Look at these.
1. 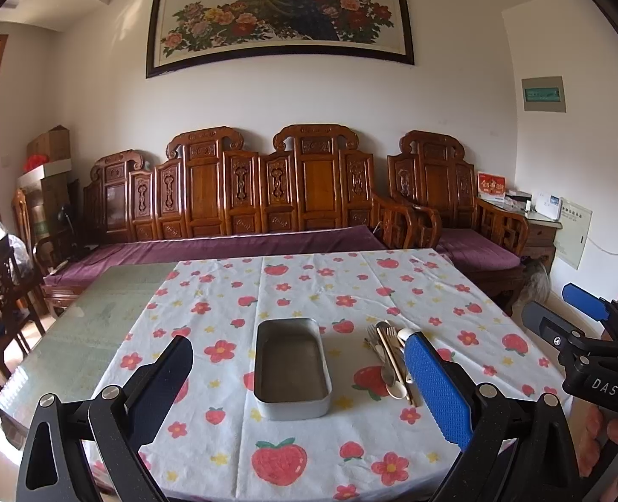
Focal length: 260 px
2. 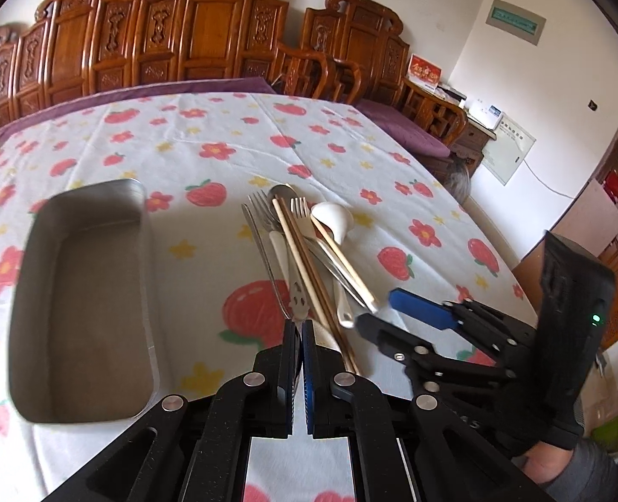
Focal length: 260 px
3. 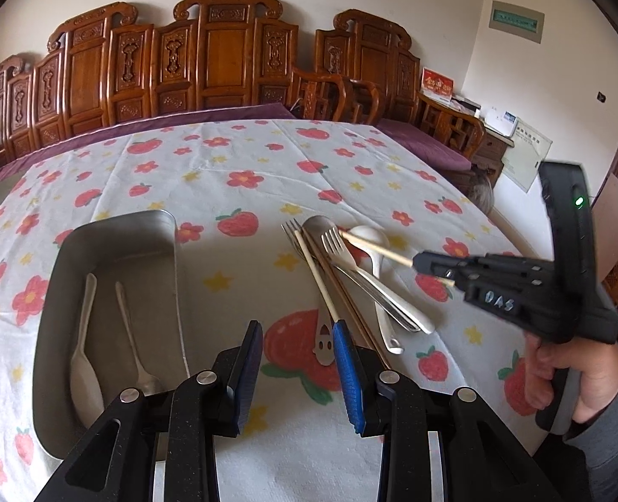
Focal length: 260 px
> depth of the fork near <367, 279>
0.26 m
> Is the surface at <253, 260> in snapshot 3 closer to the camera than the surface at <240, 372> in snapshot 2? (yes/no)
no
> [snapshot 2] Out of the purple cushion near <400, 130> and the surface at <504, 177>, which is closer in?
the purple cushion near <400, 130>
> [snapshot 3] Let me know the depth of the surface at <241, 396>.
0.07 m
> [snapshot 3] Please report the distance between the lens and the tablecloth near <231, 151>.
0.45 m
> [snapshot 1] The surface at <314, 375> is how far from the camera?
0.45 m
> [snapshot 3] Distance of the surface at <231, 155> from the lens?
0.43 m
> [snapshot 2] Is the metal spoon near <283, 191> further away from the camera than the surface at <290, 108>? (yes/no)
no
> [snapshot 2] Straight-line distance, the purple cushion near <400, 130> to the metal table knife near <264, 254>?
0.98 m
